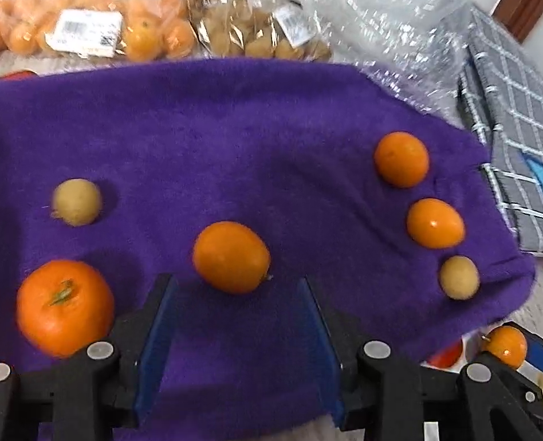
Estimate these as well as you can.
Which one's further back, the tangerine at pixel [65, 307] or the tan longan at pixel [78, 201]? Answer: tan longan
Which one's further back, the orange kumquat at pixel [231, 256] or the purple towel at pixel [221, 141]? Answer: purple towel
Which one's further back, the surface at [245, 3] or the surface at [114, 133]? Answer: surface at [245, 3]
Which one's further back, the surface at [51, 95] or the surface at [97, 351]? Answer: surface at [51, 95]
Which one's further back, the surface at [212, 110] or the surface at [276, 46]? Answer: surface at [276, 46]
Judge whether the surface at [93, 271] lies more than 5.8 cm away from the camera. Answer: yes
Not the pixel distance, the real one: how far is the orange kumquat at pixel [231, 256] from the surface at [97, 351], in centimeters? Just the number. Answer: 8.9
